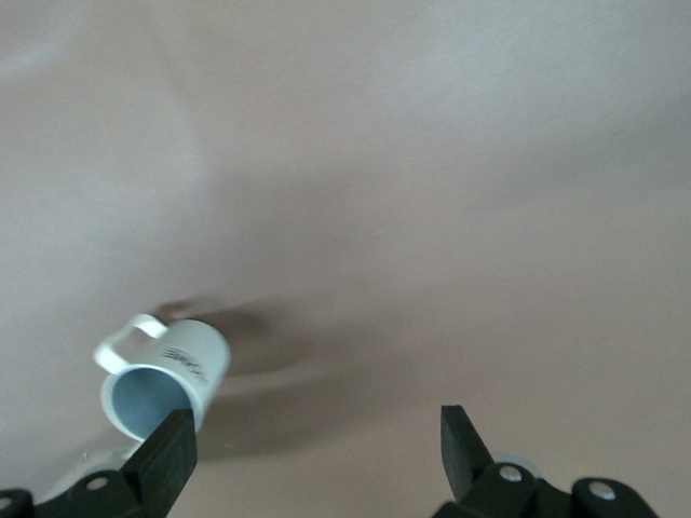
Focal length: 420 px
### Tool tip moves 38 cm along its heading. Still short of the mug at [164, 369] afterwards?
No.

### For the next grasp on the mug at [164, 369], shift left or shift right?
Left.

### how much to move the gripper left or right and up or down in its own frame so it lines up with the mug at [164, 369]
14.1 cm left and 5.2 cm down.

